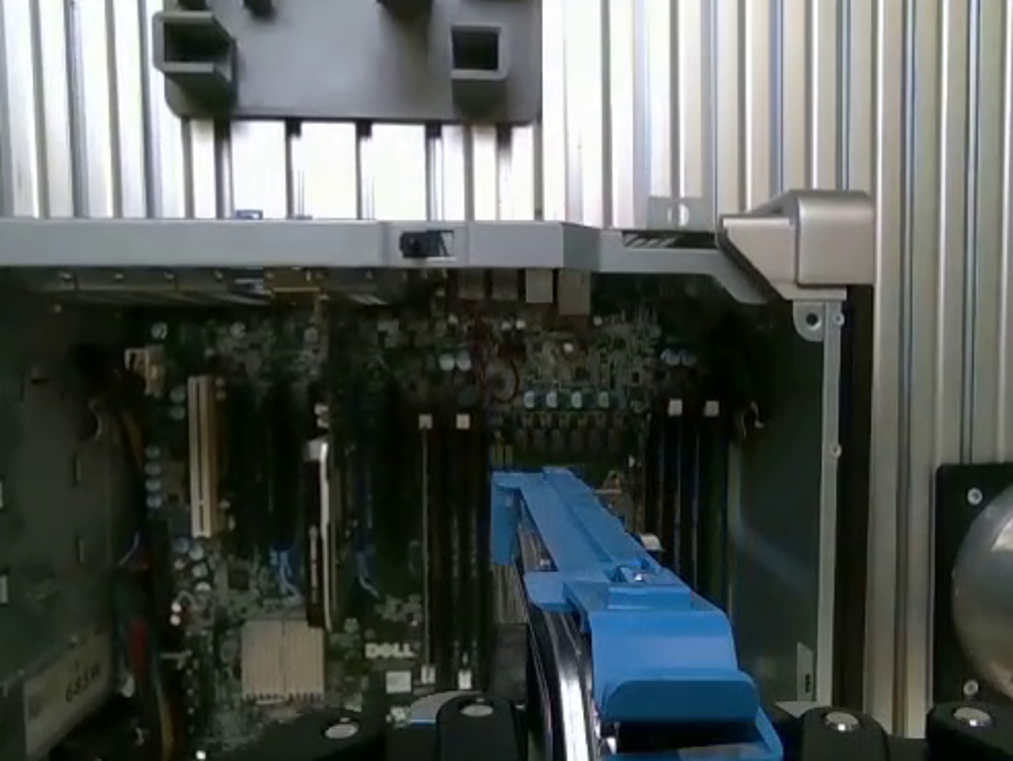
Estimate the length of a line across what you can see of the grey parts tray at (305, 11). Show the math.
Actual span ≈ 20.2 cm
Edge pixels: (155, 15), (539, 15)
Apparent span = 539 − 155 = 384 px
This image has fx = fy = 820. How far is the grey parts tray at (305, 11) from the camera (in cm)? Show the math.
Distance from the camera = focal length × actual span ÷ apparent span = 820 × 20.2 ÷ 384 = 43.1 cm
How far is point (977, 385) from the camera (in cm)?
49.1
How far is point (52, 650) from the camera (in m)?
0.363
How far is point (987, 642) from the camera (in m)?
0.475
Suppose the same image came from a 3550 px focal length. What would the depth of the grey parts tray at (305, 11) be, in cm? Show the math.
Distance from the camera = focal length × actual span ÷ apparent span = 3550 × 20.2 ÷ 384 = 186.7 cm
